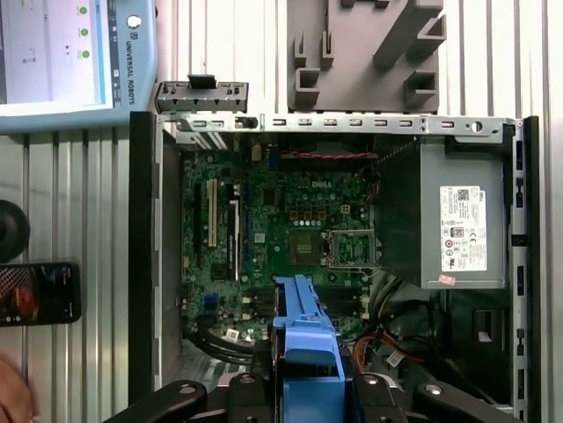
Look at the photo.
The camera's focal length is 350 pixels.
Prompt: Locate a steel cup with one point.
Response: I don't see a steel cup.

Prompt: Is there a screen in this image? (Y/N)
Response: Y.

